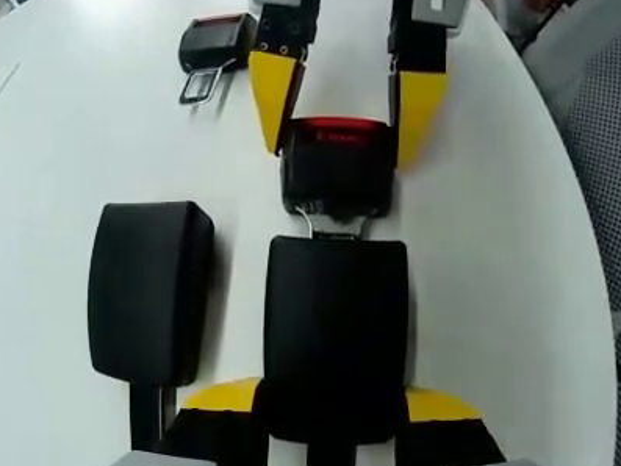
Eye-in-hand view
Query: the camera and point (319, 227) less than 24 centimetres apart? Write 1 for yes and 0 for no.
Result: 1
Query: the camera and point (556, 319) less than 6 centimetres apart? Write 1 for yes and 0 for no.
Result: 0
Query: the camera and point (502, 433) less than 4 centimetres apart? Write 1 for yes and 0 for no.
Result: 0
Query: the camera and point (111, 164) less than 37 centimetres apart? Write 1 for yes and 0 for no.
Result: 1
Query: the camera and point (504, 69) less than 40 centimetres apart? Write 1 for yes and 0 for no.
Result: 1
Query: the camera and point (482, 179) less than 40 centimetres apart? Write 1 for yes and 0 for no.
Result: 1
